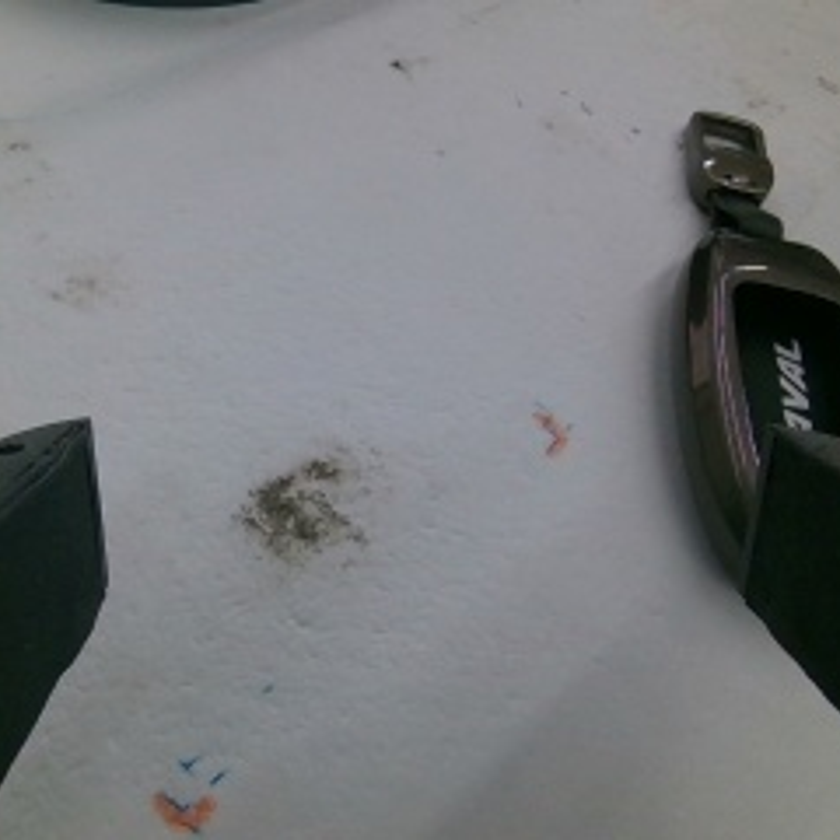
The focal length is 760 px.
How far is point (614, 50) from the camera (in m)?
0.256
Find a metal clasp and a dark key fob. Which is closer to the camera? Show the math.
Metal clasp: pixel (729, 166), depth ~ 20.8 cm
Dark key fob: pixel (782, 365), depth ~ 16.1 cm
Depths: 16.1 < 20.8
Closer: dark key fob
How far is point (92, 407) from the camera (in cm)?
15.5
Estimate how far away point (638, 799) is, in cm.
12.2
